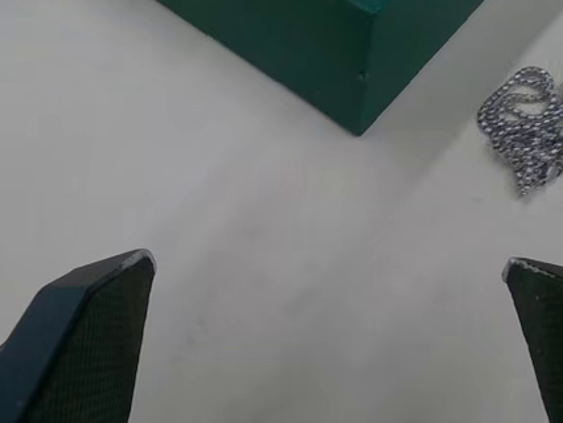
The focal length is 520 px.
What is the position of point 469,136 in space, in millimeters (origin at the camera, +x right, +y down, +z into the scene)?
(60, -24, 165)

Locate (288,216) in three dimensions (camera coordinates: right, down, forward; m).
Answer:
(0.002, 0.002, 0.157)

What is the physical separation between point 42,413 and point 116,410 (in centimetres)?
2.5

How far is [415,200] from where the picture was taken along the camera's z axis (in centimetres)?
15.7

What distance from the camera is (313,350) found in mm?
139

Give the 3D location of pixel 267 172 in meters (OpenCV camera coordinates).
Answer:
(-0.004, -0.012, 0.164)

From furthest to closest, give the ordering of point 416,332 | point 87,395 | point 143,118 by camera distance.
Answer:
point 143,118 → point 416,332 → point 87,395

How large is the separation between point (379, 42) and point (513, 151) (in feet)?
0.192

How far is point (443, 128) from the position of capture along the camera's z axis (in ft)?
0.546

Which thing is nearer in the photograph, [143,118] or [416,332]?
[416,332]

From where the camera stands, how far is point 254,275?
0.492 feet

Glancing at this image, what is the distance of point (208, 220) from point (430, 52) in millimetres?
93

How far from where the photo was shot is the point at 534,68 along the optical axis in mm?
174

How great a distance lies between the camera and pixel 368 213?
0.156 m

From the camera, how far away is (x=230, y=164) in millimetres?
166

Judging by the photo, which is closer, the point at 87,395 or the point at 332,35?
the point at 87,395

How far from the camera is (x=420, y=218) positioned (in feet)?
0.505

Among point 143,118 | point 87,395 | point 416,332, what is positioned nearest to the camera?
point 87,395

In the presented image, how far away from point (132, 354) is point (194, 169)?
8.5cm

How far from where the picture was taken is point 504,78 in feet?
0.568

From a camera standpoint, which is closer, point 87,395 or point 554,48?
point 87,395

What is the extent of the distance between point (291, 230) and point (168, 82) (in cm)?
7.0

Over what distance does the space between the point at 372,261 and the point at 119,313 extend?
85 millimetres
